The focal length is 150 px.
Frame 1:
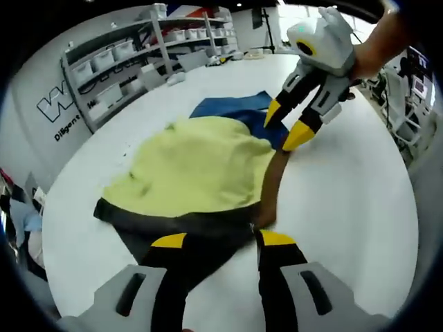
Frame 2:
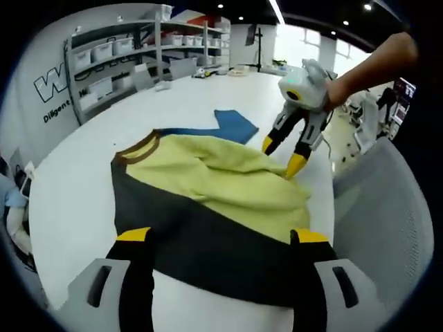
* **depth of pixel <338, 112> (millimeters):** 3088
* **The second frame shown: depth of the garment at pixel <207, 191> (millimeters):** 246
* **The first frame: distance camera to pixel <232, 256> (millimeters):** 119
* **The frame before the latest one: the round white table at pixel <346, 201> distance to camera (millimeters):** 124
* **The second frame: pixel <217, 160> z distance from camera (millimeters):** 281
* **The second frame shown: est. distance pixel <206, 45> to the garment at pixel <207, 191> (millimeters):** 3815
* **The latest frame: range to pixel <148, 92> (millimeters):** 872
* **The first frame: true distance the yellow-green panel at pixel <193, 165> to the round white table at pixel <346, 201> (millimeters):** 195
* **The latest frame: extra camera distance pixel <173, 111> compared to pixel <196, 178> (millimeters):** 259
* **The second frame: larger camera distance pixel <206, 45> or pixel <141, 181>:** pixel <206, 45>
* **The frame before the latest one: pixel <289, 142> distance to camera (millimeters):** 176
